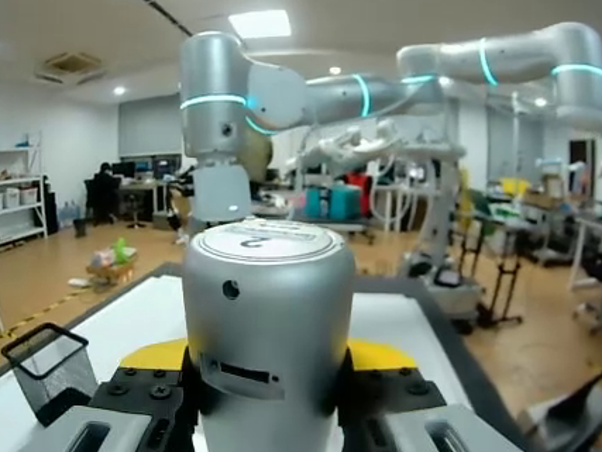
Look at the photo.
sensor-to-point at (324, 210) distance ... 5 feet
the point at (72, 54) depth ... 8 feet
the point at (520, 121) vs the point at (236, 88) depth delta ... 11 feet
Distance (the point at (322, 59), the point at (72, 54)) ... 11 feet
